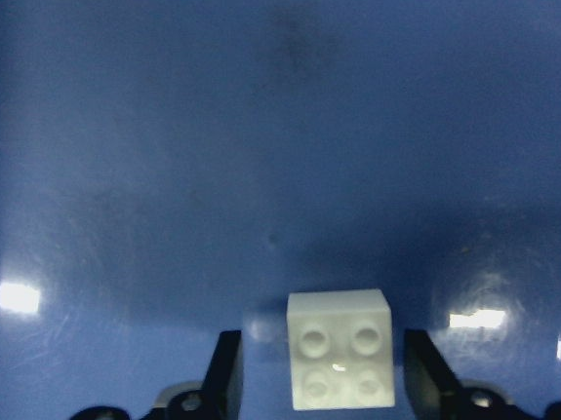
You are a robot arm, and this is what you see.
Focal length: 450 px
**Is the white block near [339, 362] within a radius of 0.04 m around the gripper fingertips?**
yes

